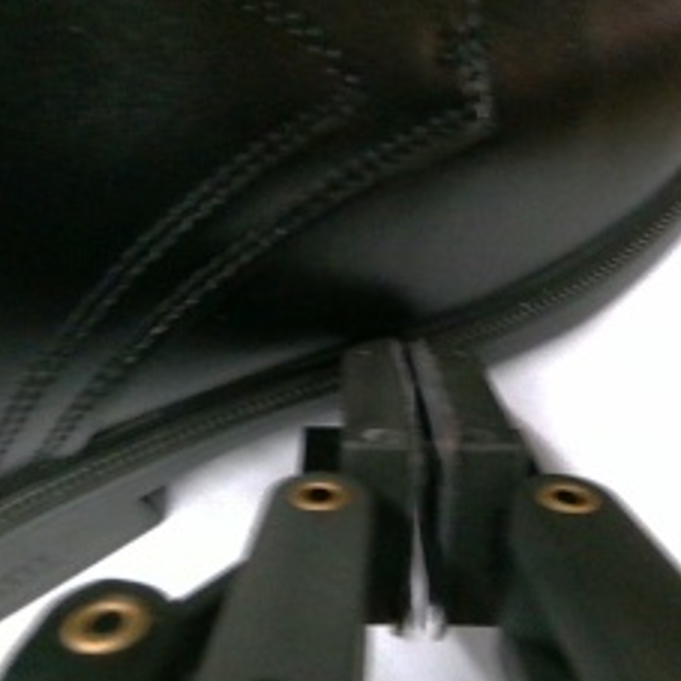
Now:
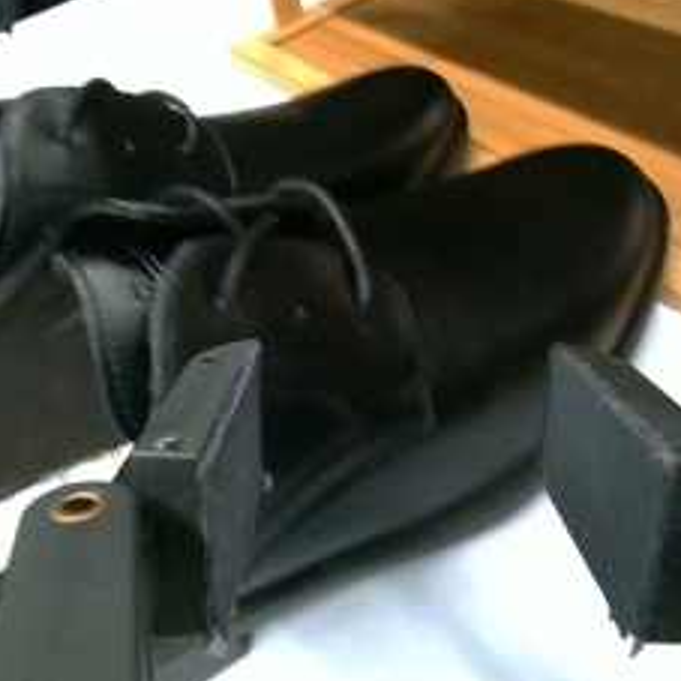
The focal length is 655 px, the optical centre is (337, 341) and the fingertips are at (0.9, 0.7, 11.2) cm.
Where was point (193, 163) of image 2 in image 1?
out of view
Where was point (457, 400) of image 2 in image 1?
[531, 108]
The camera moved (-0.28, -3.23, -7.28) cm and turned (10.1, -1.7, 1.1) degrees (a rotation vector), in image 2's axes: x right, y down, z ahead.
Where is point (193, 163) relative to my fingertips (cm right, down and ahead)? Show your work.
Match in image 1: out of view, so can't triangulate
Depth ≈ 18.5 cm
Right of the camera = (x - centre x) * depth / focal length = (193 - 337) * 18.5 / 655 = -4.1 cm
Down from the camera = (y - centre y) * depth / focal length = (163 - 341) * 18.5 / 655 = -5.0 cm
Offset = (right, down, depth) - fingertips = (-4.1, -5.0, 18.5) - (0.9, 0.7, 11.2) = (-5.0, -5.7, 7.3) cm
Between the fingers? no
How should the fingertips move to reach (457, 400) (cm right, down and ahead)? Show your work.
Match in image 1: (531, 108)
Lens distortion: small
With the camera's turn undone = (531, 108) rotated by (-10.1, 1.7, -1.1) degrees = (540, 226)
Disparity in y = 226 - 400 = -174 px
Pixels from centre = 226 - 341 = -115 px
Depth = (focal length * move down - pixels from centre * move ahead) / disparity = (655 * (-3.23) - (-115) * (-7.28)) / (-174) = (-2115.65 - 837.2) / (-174) = -2952.85 / (-174) = 17.0 cm
Right of the camera = (x - centre x) * depth / focal length = (457 - 337) * 17.0 / 655 = 3.1 cm
Down from the camera = (y - centre y) * depth / focal length = (400 - 341) * 17.0 / 655 = 1.5 cm
Offset = (right, down, depth) - fingertips = (3.1, 1.5, 17.0) - (0.9, 0.7, 11.2) = (2.2, 0.8, 5.8) cm
Between the fingers? no
